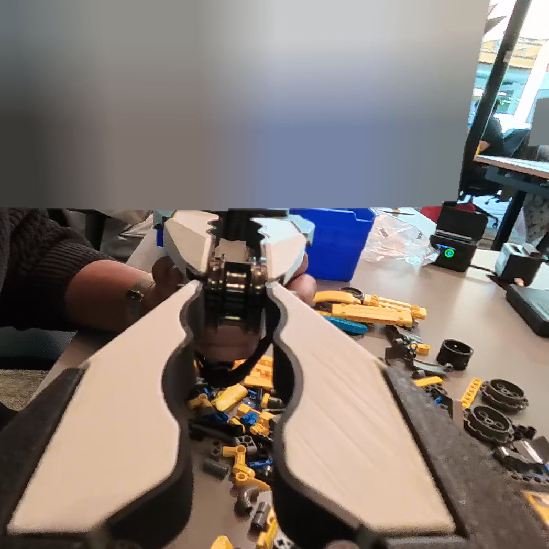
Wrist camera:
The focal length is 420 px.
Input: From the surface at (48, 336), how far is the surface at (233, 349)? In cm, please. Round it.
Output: 31 cm
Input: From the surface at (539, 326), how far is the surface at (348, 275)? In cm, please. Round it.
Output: 24 cm
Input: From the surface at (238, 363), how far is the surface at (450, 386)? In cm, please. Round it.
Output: 21 cm
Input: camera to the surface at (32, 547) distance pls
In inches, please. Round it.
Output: 2 in
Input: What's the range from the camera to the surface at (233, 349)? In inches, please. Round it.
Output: 11 in
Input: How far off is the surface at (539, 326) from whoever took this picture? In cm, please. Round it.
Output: 55 cm
